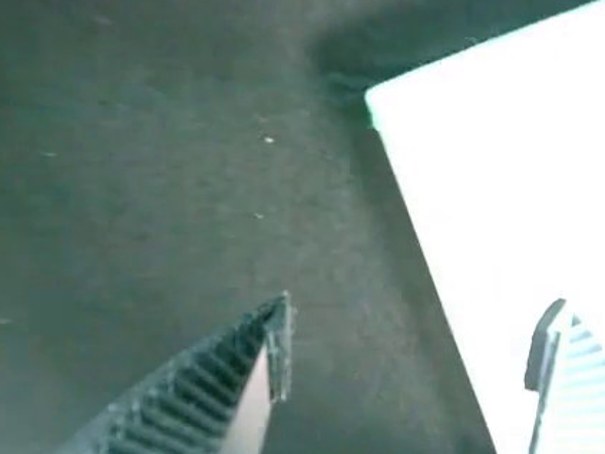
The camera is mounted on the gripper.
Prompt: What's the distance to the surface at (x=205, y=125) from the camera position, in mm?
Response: The surface at (x=205, y=125) sits about 224 millimeters away.

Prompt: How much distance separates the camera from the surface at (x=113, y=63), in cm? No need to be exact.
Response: Somewhere near 22 centimeters.

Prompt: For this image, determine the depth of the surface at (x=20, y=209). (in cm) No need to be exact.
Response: Close to 24 centimeters.

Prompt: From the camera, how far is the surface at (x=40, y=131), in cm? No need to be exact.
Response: Close to 23 centimeters.

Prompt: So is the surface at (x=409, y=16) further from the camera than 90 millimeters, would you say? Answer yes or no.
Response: Yes

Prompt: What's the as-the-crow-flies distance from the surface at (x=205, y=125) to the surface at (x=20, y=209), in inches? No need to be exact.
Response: Estimated: 3 inches.

